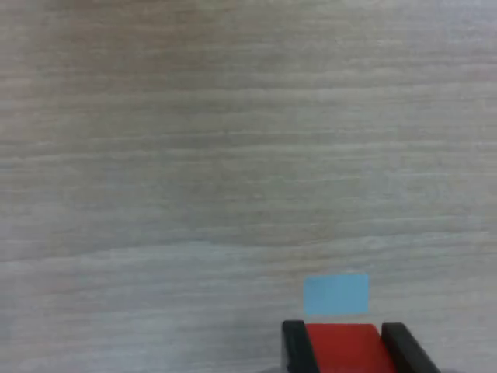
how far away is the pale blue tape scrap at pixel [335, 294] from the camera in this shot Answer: I'd say 20.2 cm.
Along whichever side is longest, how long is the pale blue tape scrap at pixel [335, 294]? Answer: That's around 2.8 cm.
